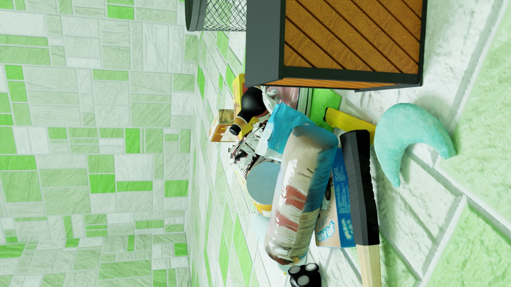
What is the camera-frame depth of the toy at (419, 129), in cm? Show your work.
Opposite edges: (378, 161), (442, 124)
Physical size across the view ≈ 8.5 cm
Apparent size = √((442 - 378)² + (161 - 124)²) = 74 px
Focal length ≈ 370 px
Depth = focal length · physical size / apparent size = 370 · 8.5 / 74 = 42.5 cm
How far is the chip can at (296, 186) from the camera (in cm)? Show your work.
Opposite edges: (318, 126), (280, 264)
Physical size across the view ≈ 22.5 cm
Apparent size = √((318 - 280)² + (264 - 126)²) = 143 px
Depth = focal length · physical size / apparent size = 370 · 22.5 / 143 = 58.2 cm
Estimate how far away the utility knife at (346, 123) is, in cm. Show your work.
Opposite edges: (324, 113), (374, 135)
Physical size across the view ≈ 7.9 cm
Apparent size = √((374 - 324)² + (135 - 113)²) = 55 px
Depth = focal length · physical size / apparent size = 370 · 7.9 / 55 = 53.1 cm
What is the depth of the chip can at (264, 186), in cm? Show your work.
Opposite edges: (273, 162), (263, 215)
Physical size across the view ≈ 10.8 cm
Apparent size = √((273 - 263)² + (215 - 162)²) = 54 px
Depth = focal length · physical size / apparent size = 370 · 10.8 / 54 = 74.0 cm
